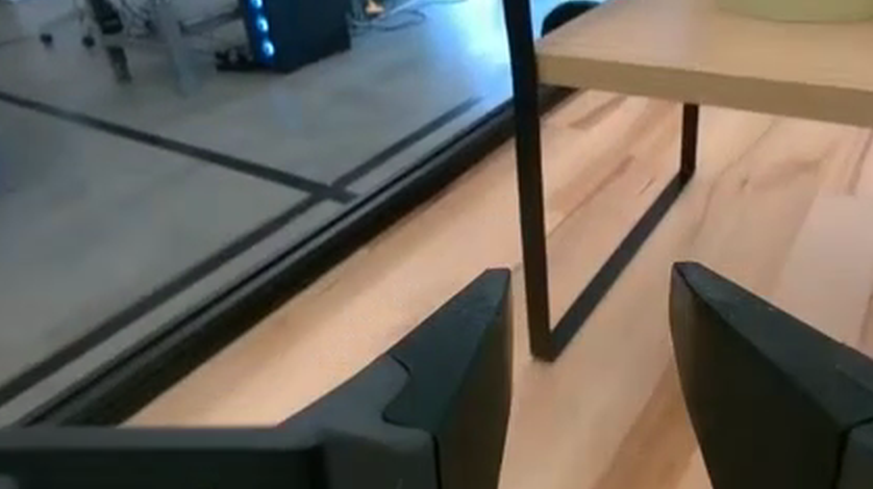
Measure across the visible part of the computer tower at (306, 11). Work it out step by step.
Real span ≈ 51.1 cm
Endpoints: (245, 25), (349, 2)
Span in the image = √((349 - 245)² + (25 - 2)²) = 107 px
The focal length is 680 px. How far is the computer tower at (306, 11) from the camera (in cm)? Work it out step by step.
Distance = focal length × real span / span in the image = 680 × 51.1 / 107 = 324.7 cm
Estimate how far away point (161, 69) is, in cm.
350.1
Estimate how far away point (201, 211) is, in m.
2.18
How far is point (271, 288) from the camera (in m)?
0.37
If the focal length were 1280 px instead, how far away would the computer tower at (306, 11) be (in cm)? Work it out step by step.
Distance = focal length × real span / span in the image = 1280 × 51.1 / 107 = 611.3 cm
